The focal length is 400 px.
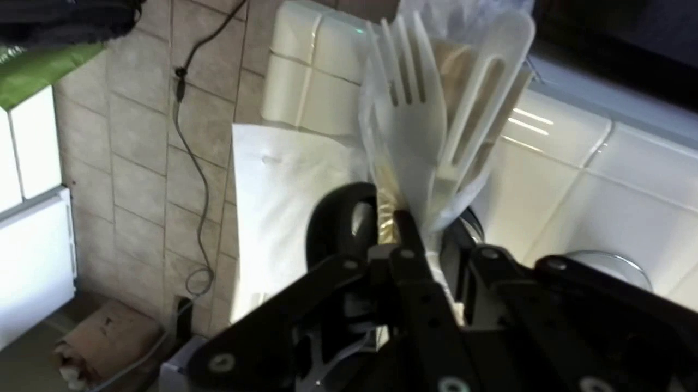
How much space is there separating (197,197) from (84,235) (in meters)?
0.92

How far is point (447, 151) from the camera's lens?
156 mm

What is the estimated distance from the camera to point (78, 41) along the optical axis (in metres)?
1.44

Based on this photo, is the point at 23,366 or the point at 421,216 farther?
the point at 23,366

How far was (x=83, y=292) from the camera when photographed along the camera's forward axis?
251.5cm

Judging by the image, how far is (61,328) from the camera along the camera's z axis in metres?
2.42

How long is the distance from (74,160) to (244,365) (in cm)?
236.9

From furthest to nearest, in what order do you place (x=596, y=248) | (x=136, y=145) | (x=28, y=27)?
(x=136, y=145) → (x=28, y=27) → (x=596, y=248)

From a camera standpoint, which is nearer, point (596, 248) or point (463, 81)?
point (463, 81)

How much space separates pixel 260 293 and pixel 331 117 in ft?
1.06

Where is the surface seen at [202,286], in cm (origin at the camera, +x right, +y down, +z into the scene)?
(-79.4, 47.3, 213.0)

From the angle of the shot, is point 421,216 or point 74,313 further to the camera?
point 74,313

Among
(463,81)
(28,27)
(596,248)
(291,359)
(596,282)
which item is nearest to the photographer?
(291,359)

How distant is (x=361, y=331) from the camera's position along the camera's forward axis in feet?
0.41

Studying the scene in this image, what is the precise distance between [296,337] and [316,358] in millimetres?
15

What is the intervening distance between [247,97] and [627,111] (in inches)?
53.05

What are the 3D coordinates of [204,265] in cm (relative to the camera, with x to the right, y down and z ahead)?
(-75.5, 34.6, 204.9)

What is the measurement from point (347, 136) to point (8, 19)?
1.34 meters

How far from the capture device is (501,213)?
46.4cm

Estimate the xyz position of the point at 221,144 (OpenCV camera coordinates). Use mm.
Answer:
(-545, -226, 1671)

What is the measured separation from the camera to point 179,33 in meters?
1.50

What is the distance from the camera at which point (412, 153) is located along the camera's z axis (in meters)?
0.17

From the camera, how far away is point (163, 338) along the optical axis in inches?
95.18
